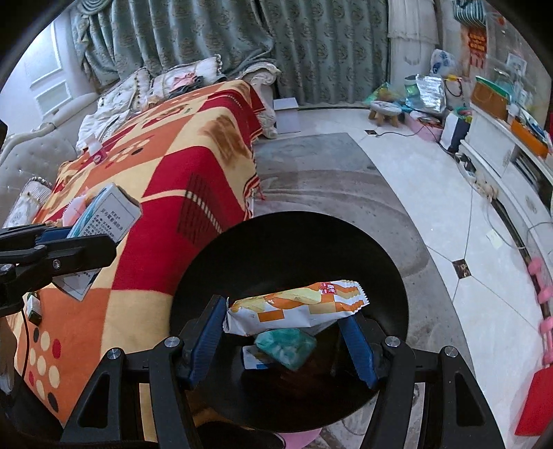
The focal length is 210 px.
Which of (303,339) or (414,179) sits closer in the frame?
(303,339)

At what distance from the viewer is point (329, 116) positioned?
1.470 meters

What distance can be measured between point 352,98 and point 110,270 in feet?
7.499

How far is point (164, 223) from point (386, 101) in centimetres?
195.5

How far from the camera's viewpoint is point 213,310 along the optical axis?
0.097 meters

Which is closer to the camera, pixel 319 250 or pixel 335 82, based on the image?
pixel 319 250

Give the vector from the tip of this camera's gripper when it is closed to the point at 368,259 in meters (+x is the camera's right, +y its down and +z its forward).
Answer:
(0.084, -0.023, 0.060)

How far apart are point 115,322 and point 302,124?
161.5 cm

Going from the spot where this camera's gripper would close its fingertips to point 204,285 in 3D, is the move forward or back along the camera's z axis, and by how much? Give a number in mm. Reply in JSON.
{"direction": "forward", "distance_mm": 77}

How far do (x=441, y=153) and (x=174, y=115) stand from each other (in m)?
1.590

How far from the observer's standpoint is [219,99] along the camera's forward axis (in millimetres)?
537

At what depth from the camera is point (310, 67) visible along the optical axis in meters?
1.409

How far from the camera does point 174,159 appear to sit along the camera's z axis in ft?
1.012

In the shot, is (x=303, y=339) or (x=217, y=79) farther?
(x=217, y=79)

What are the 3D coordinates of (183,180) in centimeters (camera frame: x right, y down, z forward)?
(-13.2, -9.0, 26.5)

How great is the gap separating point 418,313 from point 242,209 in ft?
2.004

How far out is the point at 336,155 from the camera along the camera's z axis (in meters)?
1.083

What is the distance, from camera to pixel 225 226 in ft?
1.115

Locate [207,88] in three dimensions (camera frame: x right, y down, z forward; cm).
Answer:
(-33.2, -73.8, 75.9)

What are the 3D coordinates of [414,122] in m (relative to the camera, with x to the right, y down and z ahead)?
(1.040, -0.942, 1.175)

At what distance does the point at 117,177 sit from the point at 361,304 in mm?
465

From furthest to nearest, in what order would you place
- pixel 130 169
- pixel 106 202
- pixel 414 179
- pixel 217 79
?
pixel 217 79, pixel 414 179, pixel 130 169, pixel 106 202

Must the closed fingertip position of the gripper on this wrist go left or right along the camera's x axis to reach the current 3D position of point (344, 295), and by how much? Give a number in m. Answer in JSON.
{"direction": "right", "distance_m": 0.032}

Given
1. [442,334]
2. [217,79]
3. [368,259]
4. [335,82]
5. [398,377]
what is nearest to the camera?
[398,377]

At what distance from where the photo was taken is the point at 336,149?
1126 mm

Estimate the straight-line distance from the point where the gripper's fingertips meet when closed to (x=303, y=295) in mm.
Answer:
33

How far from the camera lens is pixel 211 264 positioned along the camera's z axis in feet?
0.690
